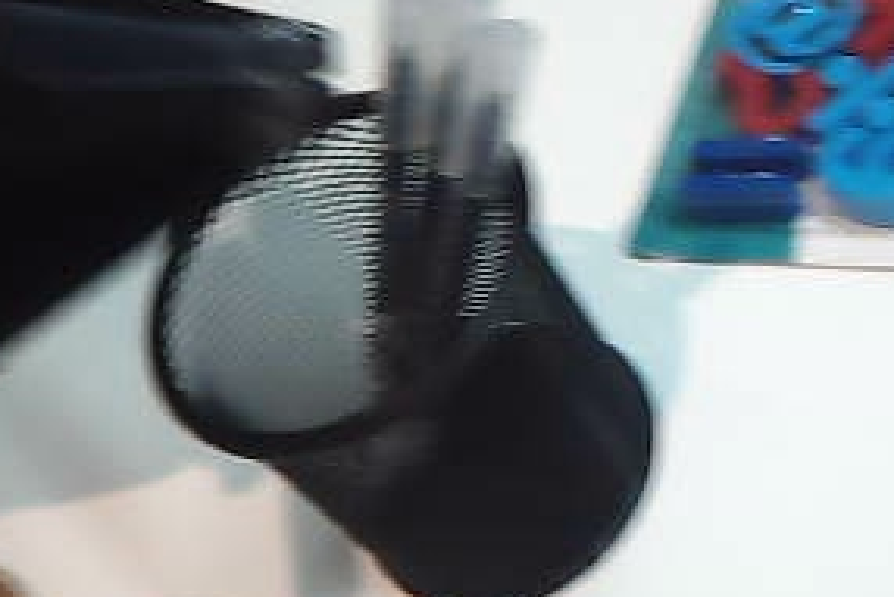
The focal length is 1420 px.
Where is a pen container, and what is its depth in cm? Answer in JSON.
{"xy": [367, 332], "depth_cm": 35.7}
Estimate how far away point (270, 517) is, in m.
0.396
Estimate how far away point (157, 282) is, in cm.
31.5
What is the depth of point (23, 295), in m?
0.270
